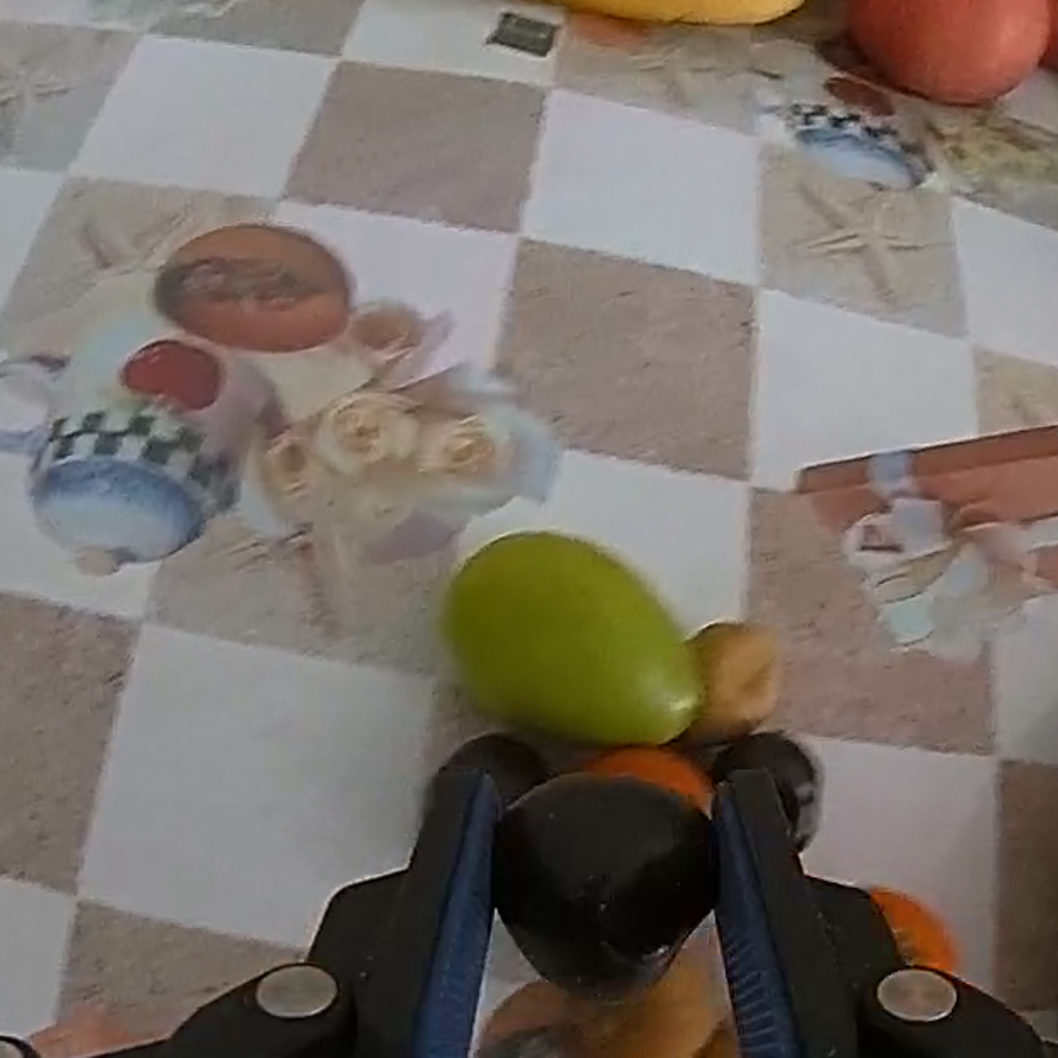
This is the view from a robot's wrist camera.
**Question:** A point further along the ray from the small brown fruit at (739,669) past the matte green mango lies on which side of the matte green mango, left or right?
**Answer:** left

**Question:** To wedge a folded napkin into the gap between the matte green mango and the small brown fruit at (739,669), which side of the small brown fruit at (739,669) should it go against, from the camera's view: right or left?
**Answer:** left

